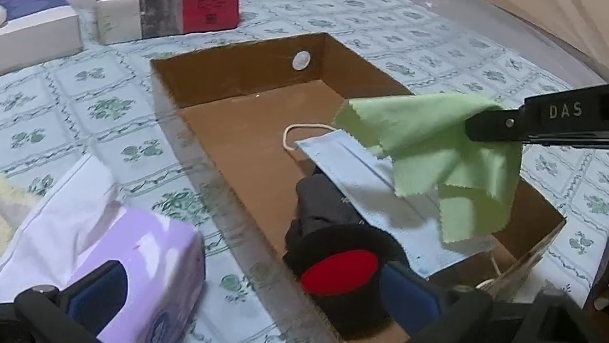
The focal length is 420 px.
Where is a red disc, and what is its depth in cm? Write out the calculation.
Position in the image: (337, 263)
Opposite edges: (335, 253), (344, 294)
Size in the image = sqrt((344 - 335)^2 + (294 - 253)^2) = 42 px
Real size: about 2.7 cm
Depth = focal length * real size / size in the image = 420 * 2.7 / 42 = 27.0 cm
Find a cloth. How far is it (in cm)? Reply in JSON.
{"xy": [442, 152], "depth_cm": 24.5}
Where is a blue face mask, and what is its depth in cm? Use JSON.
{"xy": [354, 169], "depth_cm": 33.1}
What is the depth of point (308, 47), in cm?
47.0
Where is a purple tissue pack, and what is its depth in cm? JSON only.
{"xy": [148, 274], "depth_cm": 20.3}
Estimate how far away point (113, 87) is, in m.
0.466
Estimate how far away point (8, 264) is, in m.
0.192
